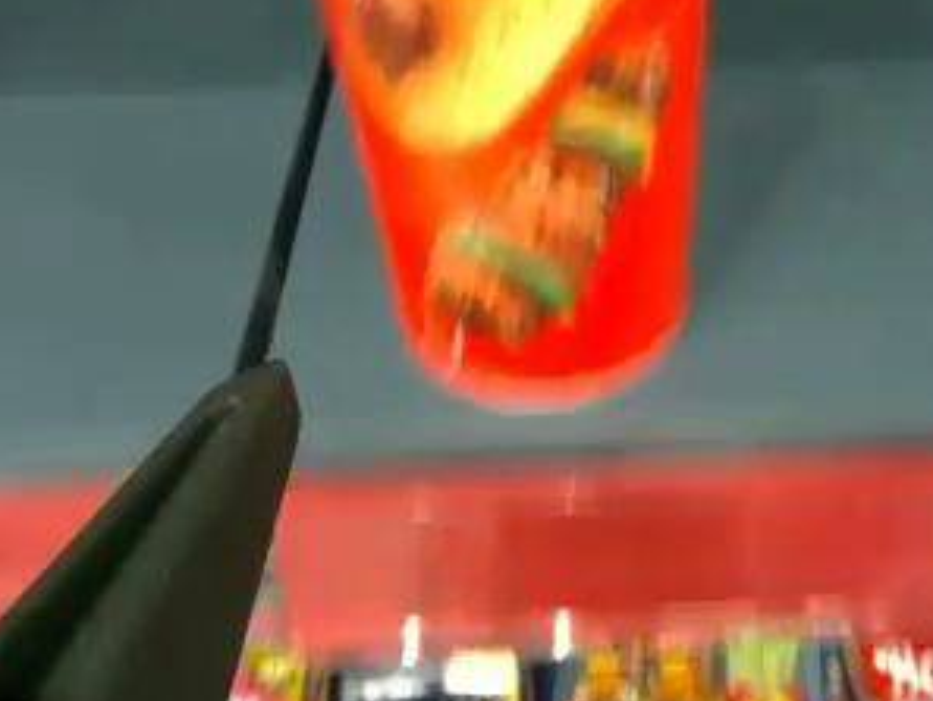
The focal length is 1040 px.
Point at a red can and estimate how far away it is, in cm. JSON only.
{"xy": [516, 121], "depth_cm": 16.8}
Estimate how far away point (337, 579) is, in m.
0.21
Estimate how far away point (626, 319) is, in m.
0.21
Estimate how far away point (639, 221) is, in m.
0.19
